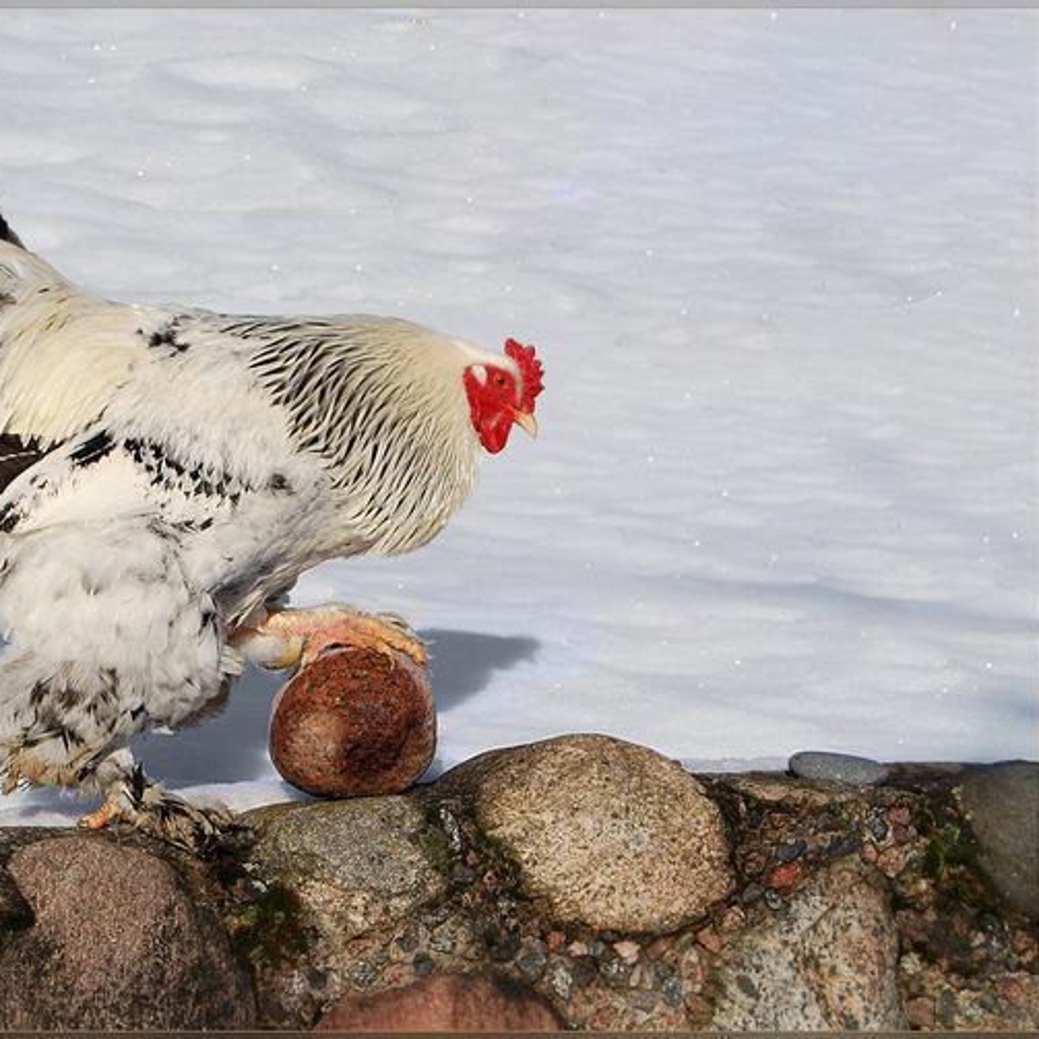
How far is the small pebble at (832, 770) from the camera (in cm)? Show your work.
Opposite edges: (786, 763), (890, 773)
True size ≈ 31.3 cm
Apparent size = sqrt((890 - 786)^2 + (773 - 763)^2) = 104 px
Focal length ≈ 1620 px
Depth = focal length * true size / apparent size = 1620 * 31.3 / 104 = 487.6 cm
